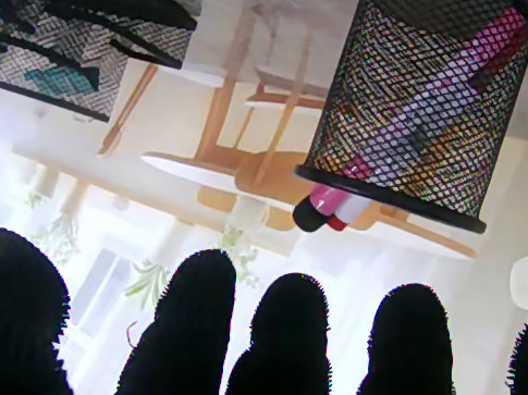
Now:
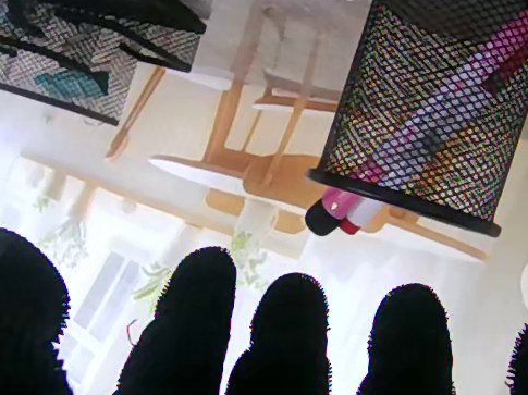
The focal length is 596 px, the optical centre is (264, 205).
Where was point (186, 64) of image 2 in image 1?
[177, 61]
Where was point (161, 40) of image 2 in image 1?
[152, 37]
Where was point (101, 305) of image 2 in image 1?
[93, 301]
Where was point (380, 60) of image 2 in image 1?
[367, 57]
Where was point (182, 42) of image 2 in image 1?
[173, 39]
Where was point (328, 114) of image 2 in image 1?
[317, 111]
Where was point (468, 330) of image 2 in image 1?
[458, 327]
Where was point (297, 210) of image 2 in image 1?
[286, 207]
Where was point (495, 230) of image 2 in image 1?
[481, 227]
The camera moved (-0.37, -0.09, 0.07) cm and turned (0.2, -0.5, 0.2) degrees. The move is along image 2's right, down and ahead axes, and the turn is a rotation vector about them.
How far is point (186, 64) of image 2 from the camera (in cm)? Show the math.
In image 1: (177, 61)
Lens distortion: small
Without the rotation = (177, 61) rotated by (-0.2, 0.5, -0.2) degrees = (182, 64)
Shift in x = 182 - 186 = -4 px, too small to triangulate
Estimated depth ≈ 45.0 cm
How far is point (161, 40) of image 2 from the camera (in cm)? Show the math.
In image 1: (152, 37)
Lens distortion: small
Without the rotation = (152, 37) rotated by (-0.2, 0.5, -0.2) degrees = (157, 40)
Shift in x = 157 - 161 = -4 px, too small to triangulate
Estimated depth ≈ 43.6 cm
